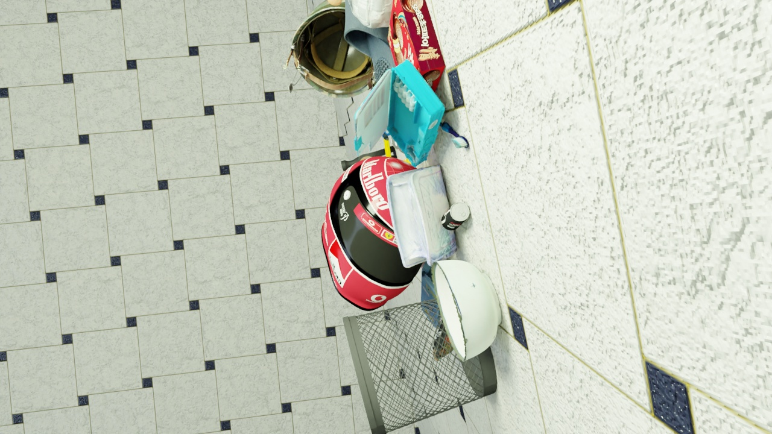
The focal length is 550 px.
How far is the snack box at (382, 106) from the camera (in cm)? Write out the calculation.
Opposite edges: (385, 81), (385, 137)
Physical span ≈ 12.9 cm
Span in pixels = 137 − 81 = 56 px
Distance from the camera = focal length × physical span ÷ span in pixels = 550 × 12.9 ÷ 56 = 126.7 cm
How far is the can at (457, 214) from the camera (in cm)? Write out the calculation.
Opposite edges: (443, 226), (468, 205)
Physical span ≈ 5.1 cm
Span in pixels = √((468 − 443)² + (226 − 205)²) = 33 px
Distance from the camera = focal length × physical span ÷ span in pixels = 550 × 5.1 ÷ 33 = 85.0 cm
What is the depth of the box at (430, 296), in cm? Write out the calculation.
Opposite edges: (423, 264), (435, 328)
Physical span ≈ 14.0 cm
Span in pixels = √((435 − 423)² + (328 − 264)²) = 65 px
Distance from the camera = focal length × physical span ÷ span in pixels = 550 × 14.0 ÷ 65 = 118.5 cm
